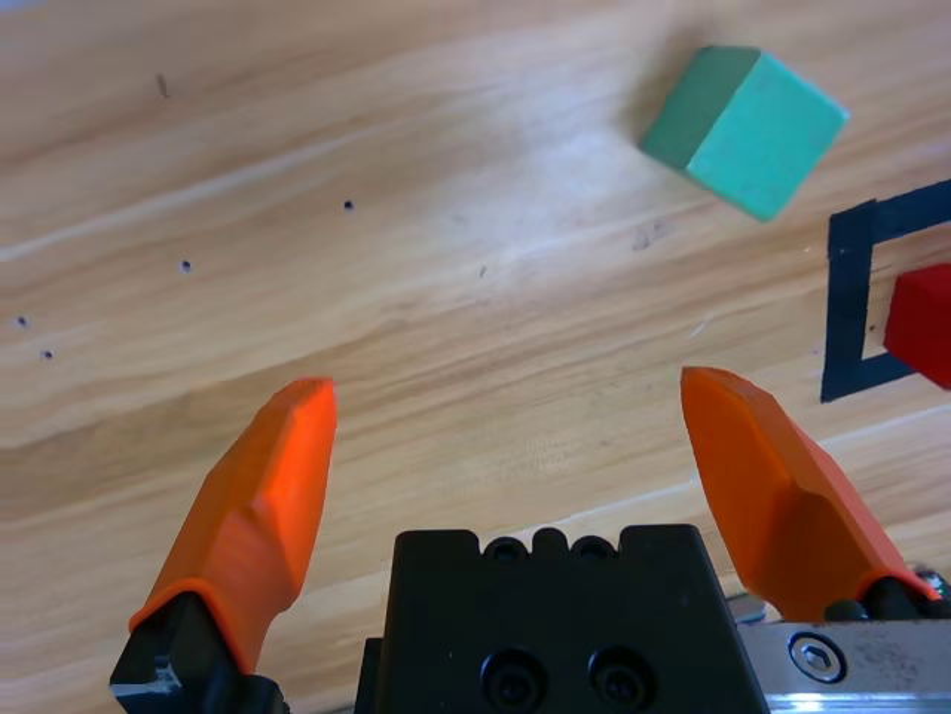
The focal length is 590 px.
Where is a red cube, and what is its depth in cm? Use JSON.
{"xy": [924, 326], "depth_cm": 25.5}
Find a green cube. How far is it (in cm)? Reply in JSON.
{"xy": [743, 125], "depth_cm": 18.1}
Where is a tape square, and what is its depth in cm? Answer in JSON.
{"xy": [850, 305], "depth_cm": 27.0}
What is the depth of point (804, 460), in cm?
9.6
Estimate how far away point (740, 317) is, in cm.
26.6
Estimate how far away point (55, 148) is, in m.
0.20
